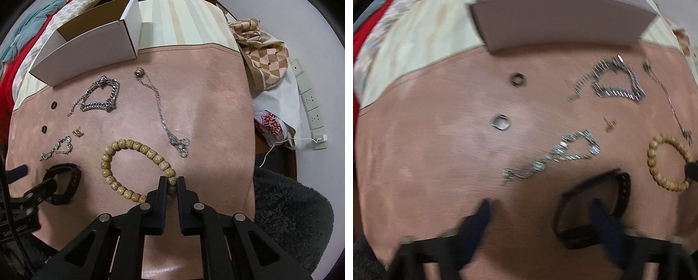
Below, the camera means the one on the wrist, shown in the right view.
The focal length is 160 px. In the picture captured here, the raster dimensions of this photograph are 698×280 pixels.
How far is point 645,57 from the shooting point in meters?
0.14

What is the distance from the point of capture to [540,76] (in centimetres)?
14.4

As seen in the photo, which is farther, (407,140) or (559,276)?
(407,140)

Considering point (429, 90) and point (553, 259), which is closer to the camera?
point (553, 259)

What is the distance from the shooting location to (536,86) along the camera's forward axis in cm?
14.2

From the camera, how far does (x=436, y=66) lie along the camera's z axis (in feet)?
0.51

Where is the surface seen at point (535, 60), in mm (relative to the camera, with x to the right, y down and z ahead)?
(8, -80, 147)

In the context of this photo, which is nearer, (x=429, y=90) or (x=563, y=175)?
(x=563, y=175)

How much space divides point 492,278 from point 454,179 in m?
0.11

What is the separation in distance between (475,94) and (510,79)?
0.04 metres

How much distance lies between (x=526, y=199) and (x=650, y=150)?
0.13m

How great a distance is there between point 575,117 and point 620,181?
2.76 inches

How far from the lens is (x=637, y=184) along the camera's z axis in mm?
121

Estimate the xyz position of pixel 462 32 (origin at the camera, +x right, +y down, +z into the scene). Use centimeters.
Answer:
(-8.4, -14.1, 16.2)

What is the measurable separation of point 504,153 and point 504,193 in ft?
0.11

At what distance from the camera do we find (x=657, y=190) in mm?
117

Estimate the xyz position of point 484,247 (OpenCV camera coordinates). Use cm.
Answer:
(-4.1, 9.8, 12.0)

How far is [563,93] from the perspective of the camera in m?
0.14

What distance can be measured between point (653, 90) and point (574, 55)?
0.332 ft

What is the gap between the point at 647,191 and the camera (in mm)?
118

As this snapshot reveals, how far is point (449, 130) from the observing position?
0.14 metres
